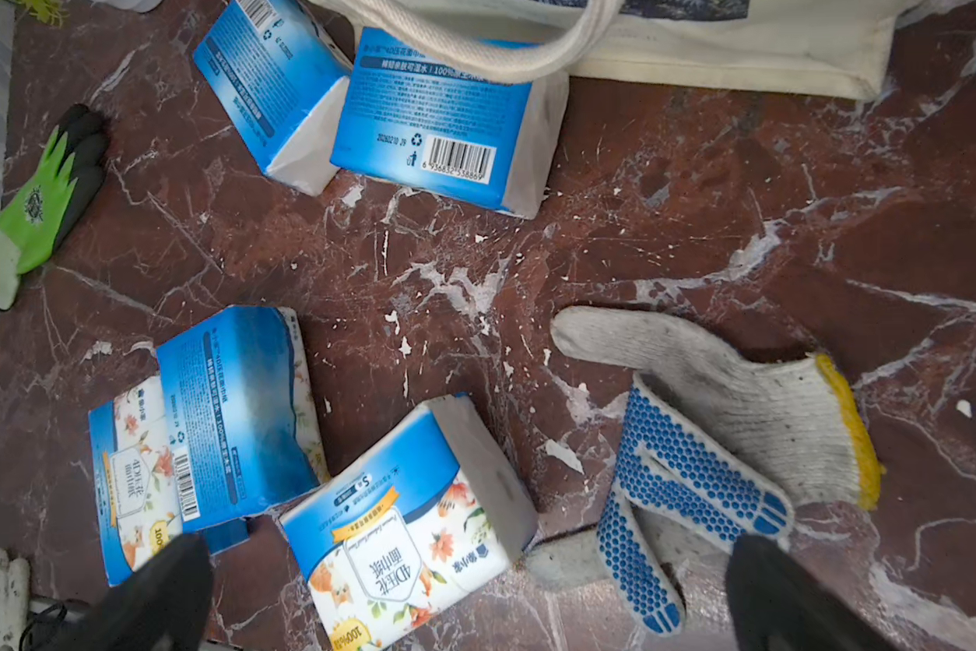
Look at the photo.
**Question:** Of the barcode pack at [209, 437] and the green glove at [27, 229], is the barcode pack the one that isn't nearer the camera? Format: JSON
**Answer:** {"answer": "no"}

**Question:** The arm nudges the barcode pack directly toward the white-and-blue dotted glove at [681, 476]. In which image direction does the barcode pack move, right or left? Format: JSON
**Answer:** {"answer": "right"}

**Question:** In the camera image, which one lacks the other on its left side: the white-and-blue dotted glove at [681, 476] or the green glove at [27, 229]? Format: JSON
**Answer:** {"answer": "the green glove"}

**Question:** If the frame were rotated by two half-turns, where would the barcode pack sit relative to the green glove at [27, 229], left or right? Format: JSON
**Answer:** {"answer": "right"}

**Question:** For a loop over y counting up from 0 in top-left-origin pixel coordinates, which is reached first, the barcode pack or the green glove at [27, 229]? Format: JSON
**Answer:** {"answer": "the green glove"}

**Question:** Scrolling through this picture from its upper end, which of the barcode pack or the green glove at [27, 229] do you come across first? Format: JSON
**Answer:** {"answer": "the green glove"}

